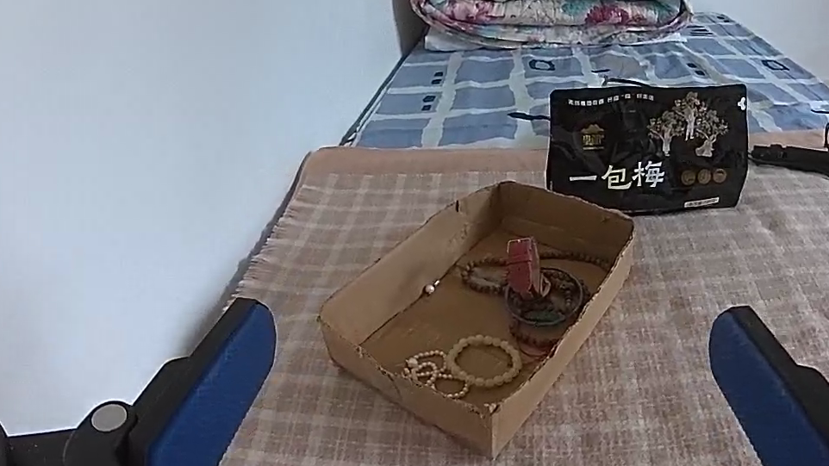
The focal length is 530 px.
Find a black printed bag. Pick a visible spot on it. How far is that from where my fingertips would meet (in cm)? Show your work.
Where the fingertips would meet: at (485, 293), depth ~ 13.1 cm
Black printed bag: at (639, 151), depth ~ 58.1 cm
Ahead = object depth - fingertip depth = 58.1 - 13.1 = 45.0 cm
Right of the fingertips ~ 17.3 cm
Down from the fingertips ~ -3.9 cm
Straight-line distance = sqrt(ahead**2 + right**2 + down**2) = sqrt(45.0**2 + 17.3**2 + (-3.9)**2) = 48.4 cm
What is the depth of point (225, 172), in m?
0.530
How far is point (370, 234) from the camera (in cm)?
59.7
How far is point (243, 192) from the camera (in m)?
0.568
